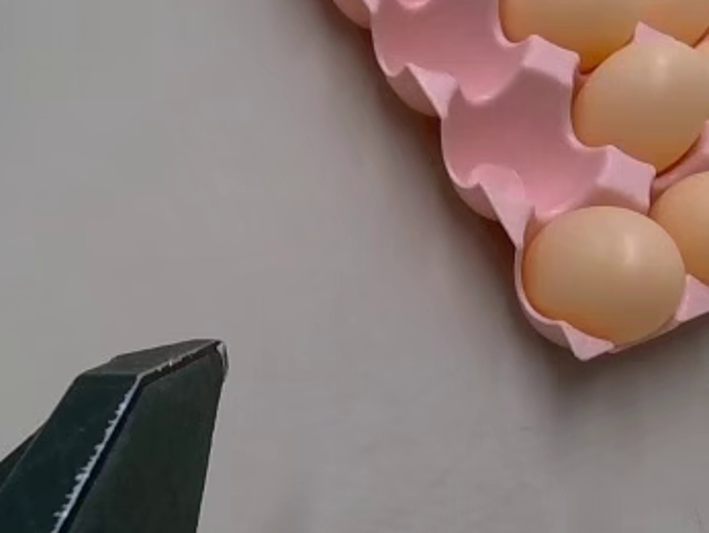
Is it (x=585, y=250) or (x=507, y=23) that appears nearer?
(x=585, y=250)

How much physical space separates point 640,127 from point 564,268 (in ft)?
0.204

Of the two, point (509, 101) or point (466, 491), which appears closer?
point (466, 491)

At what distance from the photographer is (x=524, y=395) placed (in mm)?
211

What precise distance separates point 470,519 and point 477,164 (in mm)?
112

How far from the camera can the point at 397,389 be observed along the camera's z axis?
0.671 ft

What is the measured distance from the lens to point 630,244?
0.674ft

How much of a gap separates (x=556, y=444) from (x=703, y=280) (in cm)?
6.5

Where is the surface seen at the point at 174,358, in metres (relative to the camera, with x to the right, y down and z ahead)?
(-0.019, 0.010, 0.087)

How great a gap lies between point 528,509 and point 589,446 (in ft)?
0.090

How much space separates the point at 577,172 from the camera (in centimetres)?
24.0

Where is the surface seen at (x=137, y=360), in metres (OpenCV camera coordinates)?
(-0.023, 0.010, 0.089)

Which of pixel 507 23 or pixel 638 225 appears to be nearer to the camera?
pixel 638 225

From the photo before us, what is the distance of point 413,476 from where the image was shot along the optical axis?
7.48 inches

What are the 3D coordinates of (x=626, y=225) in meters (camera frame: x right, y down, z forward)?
(0.072, -0.011, 0.210)

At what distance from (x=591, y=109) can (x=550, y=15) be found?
0.122 ft

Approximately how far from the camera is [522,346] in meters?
0.222

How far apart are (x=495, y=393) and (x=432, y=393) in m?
0.018

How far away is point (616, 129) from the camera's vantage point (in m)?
0.241

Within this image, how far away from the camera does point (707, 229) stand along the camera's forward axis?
0.726 feet

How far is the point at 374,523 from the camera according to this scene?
181mm
